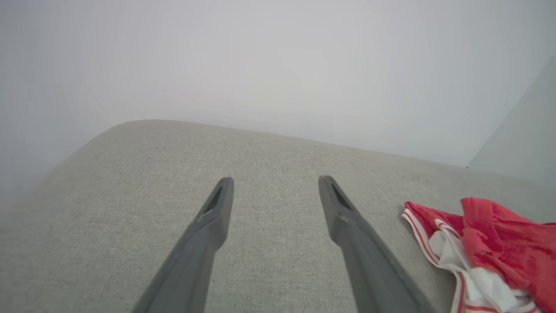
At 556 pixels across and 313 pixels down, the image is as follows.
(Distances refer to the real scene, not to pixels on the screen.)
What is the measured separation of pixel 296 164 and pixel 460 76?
1.825 ft

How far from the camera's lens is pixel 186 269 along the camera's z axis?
0.063 m

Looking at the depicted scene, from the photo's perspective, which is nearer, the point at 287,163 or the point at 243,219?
the point at 243,219

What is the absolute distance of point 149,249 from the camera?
19.9cm

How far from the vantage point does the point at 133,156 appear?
1.044 feet

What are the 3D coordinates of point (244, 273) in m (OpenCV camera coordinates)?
(-0.028, 0.113, 0.193)

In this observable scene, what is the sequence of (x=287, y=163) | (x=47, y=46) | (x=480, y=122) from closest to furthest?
(x=287, y=163) < (x=47, y=46) < (x=480, y=122)

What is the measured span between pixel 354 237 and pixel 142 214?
0.783 feet

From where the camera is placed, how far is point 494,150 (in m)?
0.681

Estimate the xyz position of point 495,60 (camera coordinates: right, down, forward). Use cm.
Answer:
(59.1, -23.7, 53.8)

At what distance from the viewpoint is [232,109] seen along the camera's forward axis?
0.568 metres

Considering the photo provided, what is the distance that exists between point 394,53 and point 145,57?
0.598m

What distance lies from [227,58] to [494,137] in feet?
2.841

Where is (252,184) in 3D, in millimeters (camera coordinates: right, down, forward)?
(-31, 47, 291)

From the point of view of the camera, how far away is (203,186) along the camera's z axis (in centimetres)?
27.6

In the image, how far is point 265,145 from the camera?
0.389m

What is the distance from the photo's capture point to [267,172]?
1.044 feet

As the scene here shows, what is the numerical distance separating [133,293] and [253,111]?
18.32 inches

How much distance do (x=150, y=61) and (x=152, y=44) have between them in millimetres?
42

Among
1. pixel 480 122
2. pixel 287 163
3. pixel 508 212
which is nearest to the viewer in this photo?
pixel 508 212

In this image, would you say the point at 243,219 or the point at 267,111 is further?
the point at 267,111

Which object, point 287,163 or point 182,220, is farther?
point 287,163

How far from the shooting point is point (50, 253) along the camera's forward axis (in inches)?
7.25
